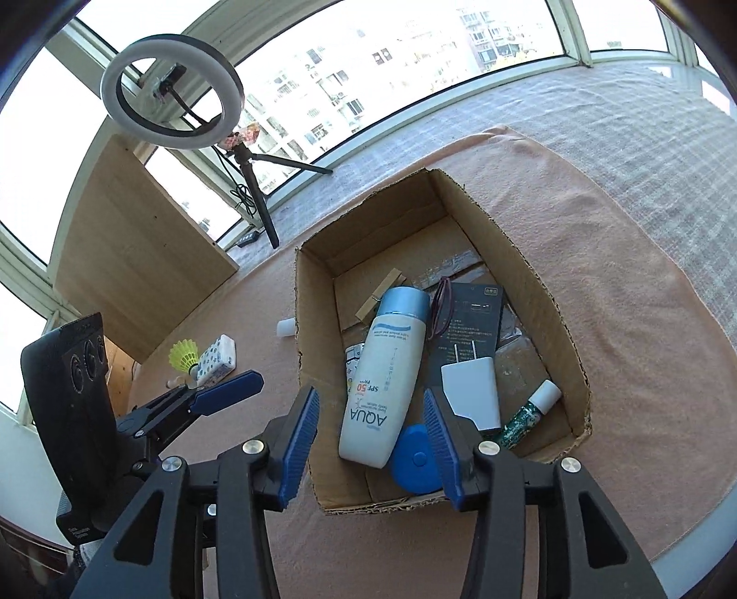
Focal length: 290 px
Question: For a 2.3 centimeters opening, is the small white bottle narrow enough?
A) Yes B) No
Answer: B

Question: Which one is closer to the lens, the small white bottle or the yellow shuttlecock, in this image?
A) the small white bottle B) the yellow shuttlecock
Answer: A

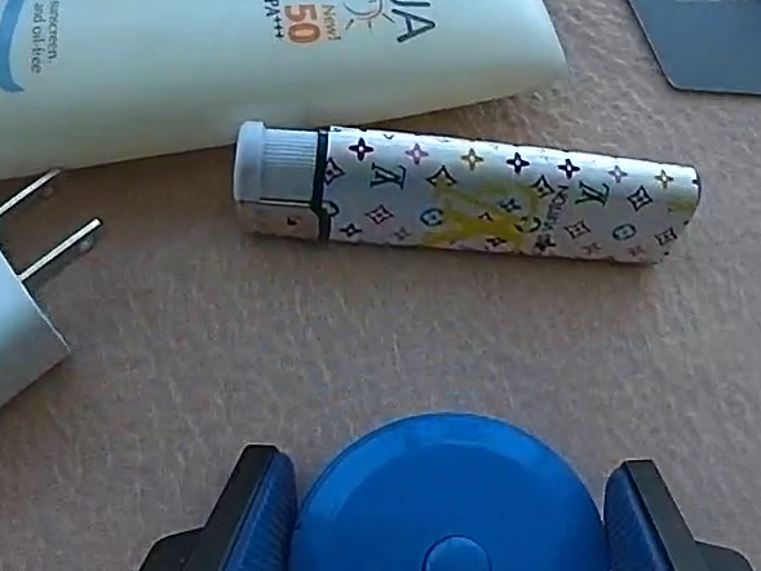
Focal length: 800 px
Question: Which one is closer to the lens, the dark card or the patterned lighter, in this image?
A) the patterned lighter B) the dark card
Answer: A

